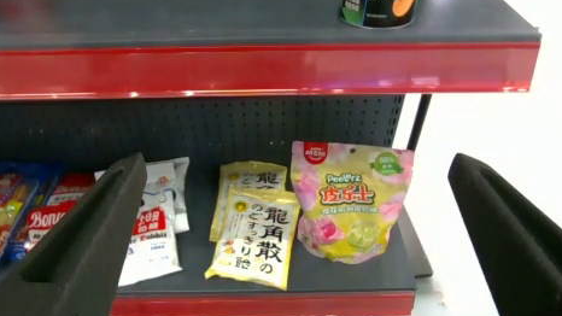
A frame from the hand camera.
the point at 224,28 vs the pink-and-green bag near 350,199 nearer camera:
the point at 224,28
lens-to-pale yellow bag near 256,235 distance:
69.0 centimeters
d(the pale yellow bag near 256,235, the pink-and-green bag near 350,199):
17.9 centimeters
